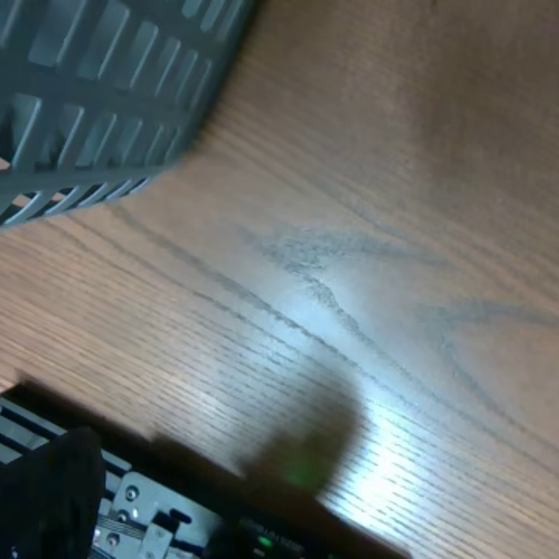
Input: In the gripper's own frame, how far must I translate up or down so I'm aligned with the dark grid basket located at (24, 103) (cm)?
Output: Shift 5.4 cm up.
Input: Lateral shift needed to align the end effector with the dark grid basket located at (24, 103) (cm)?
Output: Best guess: 9.6 cm left.
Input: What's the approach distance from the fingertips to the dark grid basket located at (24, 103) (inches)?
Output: The dark grid basket located at (24, 103): 3.6 in.
